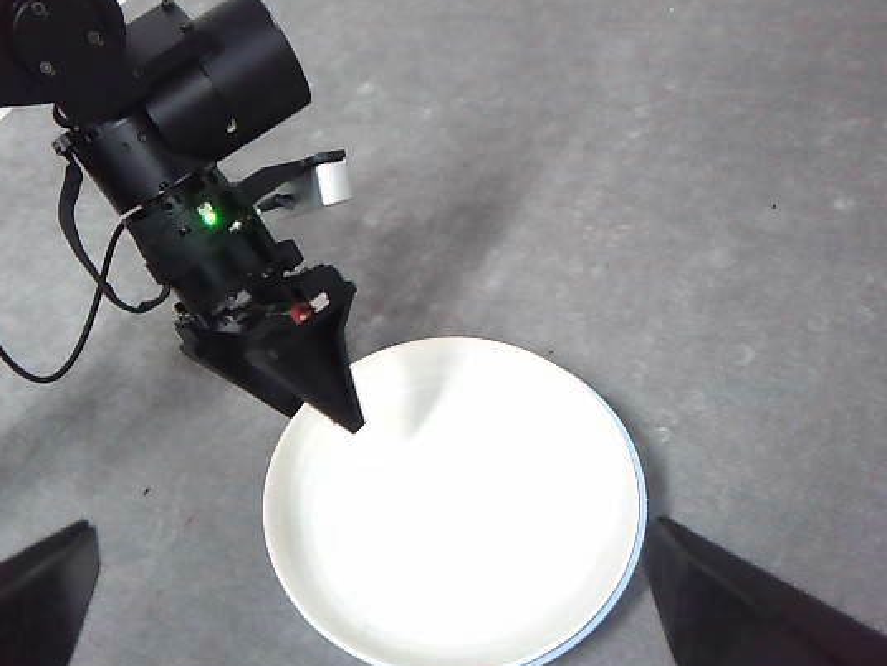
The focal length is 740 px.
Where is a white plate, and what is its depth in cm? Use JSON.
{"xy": [454, 540], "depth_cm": 41.6}
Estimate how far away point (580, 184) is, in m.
0.559
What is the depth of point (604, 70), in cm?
63.0
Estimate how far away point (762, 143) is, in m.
0.537
